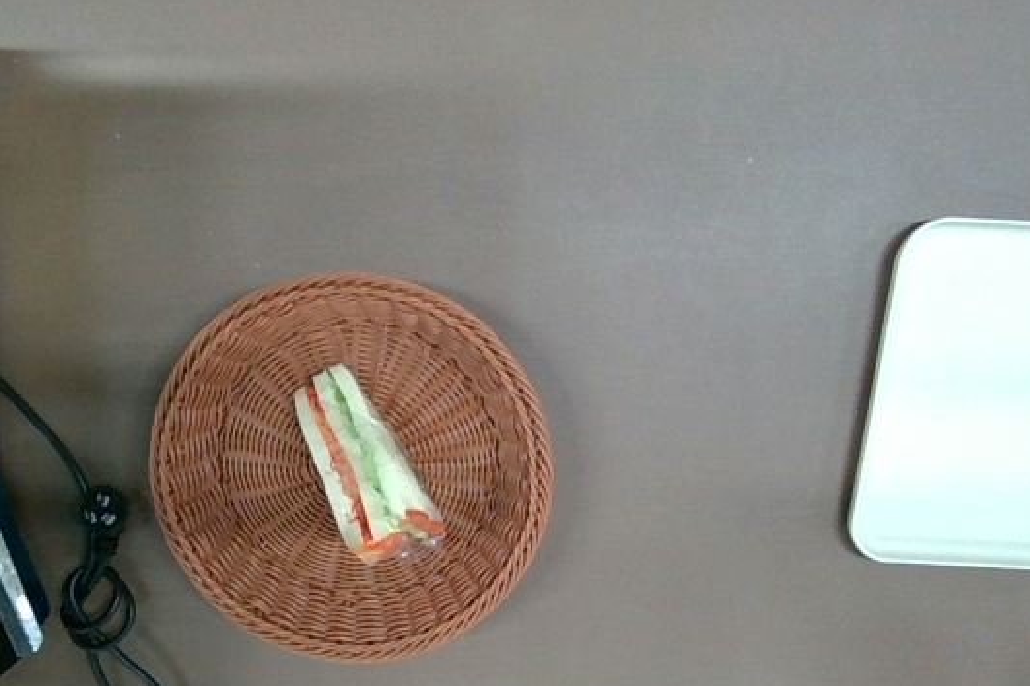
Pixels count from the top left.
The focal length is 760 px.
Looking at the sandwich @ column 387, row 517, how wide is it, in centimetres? around 5.9 cm
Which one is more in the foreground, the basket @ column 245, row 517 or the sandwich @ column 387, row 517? the sandwich
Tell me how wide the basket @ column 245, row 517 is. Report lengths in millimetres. around 292 mm
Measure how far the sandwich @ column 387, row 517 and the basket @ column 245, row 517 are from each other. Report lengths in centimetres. around 17.1 cm
